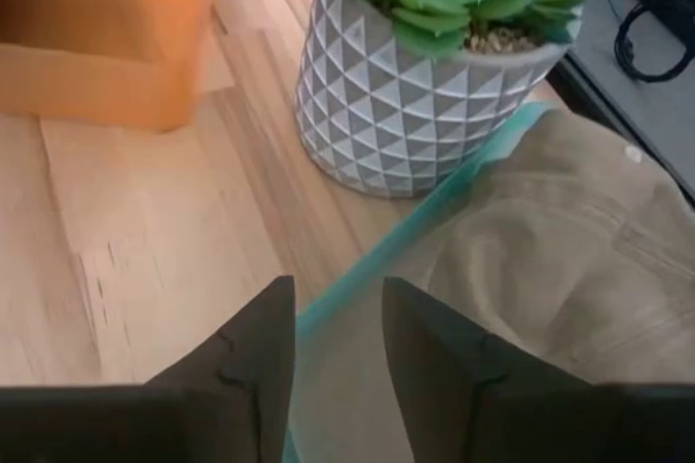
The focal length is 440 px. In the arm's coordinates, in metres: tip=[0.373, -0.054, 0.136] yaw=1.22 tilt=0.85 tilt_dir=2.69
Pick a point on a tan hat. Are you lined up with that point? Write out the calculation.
Tan hat: at (582, 267)
Going straight down, the gripper lands at: (291, 380)
Offset right in the image ≈ 0.113 m
Offset up in the image ≈ 0.033 m
Image right, in the arm's axes = (cos(yaw), sin(yaw)) = (cos(1.22), sin(1.22)) = (0.344, 0.939)
Image up, in the arm's axes = (-sin(yaw), cos(yaw)) = (-0.939, 0.344)
Move = offset right · image right + offset up · image up = 0.113 · (0.344, 0.939) + 0.033 · (-0.939, 0.344) = (0.008, 0.117) m
New position = tip + move = (0.373, -0.054) + (0.008, 0.117) = (0.381, 0.063) m
Length of the move = √(0.008² + 0.117²) = 0.117 m
Lined up (within 0.02 m)? 0.117 ≥ 0.02, so no
